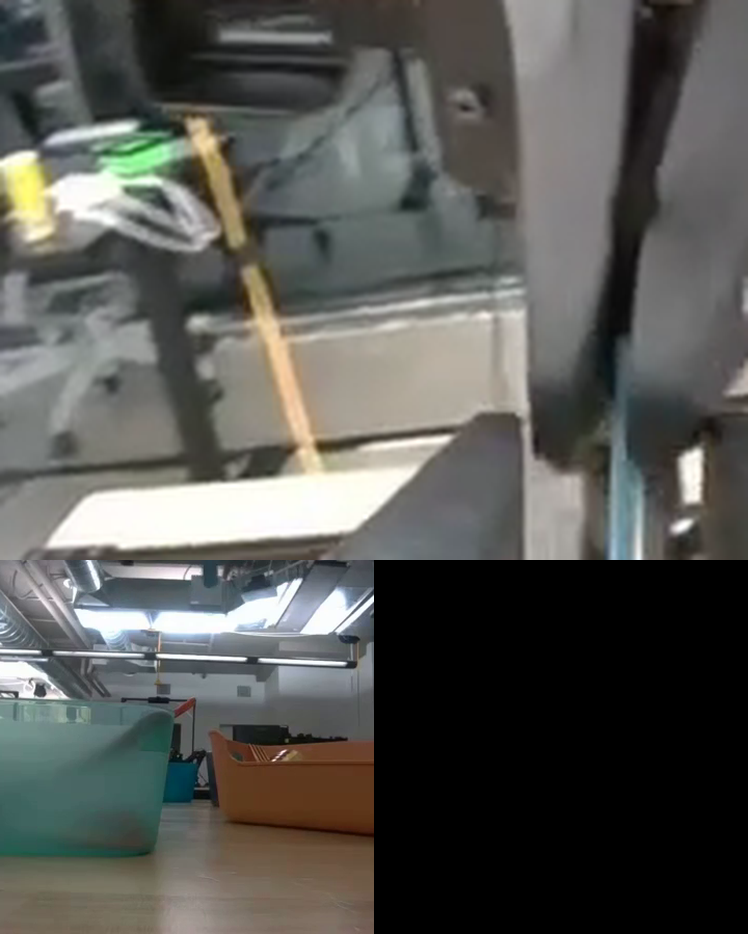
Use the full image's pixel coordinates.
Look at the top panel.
Prompt: Is it point (98, 248) or point (742, 499) that's farther from the camera? Tell me briefly.
Response: I'd go with point (98, 248).

Prompt: I'm trying to tell which is farther from the camera, point (98, 525) or point (624, 333). Tell me briefly.
Response: It's point (98, 525).

Prompt: checking depth order, point (444, 535) or point (661, 252) nearer the camera? Tell me briefly.
Response: I'd say point (444, 535).

Prompt: From the camera, how far is point (465, 355)? Give it in mm. Tell me briefly.
Response: Looks like 3212mm.

Prompt: I'd like to know the distance between point (624, 333) and point (98, 525). Give it in mm. Tell me briefly.
Response: Just about 747mm.

